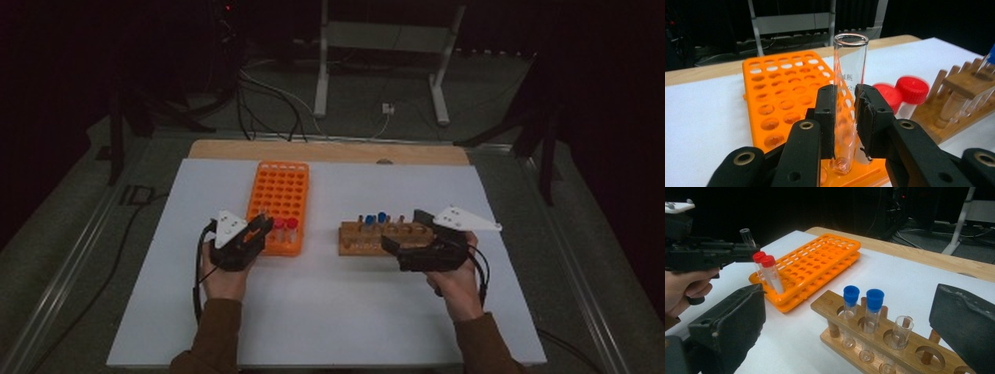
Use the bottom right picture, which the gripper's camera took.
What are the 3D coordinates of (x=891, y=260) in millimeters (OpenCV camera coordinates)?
(151, -48, 411)

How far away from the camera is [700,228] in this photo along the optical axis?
852 millimetres

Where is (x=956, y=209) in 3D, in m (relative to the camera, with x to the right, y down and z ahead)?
(1.310, -0.728, 1.723)

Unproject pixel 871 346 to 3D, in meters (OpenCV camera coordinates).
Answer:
(0.042, 0.066, 0.168)

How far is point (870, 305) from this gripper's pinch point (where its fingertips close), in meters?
0.06

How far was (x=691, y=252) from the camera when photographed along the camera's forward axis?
0.23 metres

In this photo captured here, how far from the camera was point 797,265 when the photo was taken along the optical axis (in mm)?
372

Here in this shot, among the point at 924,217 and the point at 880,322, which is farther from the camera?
the point at 924,217

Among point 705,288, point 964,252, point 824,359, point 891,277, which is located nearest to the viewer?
point 824,359

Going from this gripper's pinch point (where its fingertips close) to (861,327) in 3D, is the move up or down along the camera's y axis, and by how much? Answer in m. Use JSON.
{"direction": "down", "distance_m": 0.044}

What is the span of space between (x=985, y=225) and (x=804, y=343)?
2.15 meters

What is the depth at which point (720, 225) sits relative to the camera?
0.94 metres

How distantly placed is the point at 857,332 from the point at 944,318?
0.349ft

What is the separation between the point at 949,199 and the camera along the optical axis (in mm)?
1702

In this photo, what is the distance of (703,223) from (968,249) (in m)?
1.92

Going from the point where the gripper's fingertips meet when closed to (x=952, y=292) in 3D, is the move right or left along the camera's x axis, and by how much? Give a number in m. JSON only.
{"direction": "right", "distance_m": 0.044}

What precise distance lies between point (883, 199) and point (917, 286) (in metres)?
1.31

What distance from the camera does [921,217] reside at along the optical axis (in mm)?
1635

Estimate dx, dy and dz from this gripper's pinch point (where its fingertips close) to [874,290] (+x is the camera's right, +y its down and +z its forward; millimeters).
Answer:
(34, 4, 49)

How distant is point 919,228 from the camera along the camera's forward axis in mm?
1873

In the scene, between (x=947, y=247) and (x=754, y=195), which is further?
(x=947, y=247)

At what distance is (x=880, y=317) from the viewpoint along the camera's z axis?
18.5 centimetres

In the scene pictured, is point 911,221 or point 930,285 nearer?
point 930,285

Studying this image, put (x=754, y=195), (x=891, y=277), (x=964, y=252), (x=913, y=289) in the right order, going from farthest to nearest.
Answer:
(x=964, y=252) > (x=754, y=195) > (x=891, y=277) > (x=913, y=289)

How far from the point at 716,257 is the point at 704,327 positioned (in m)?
0.24

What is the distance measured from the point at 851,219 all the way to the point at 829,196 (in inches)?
11.21

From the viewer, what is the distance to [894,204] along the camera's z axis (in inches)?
69.48
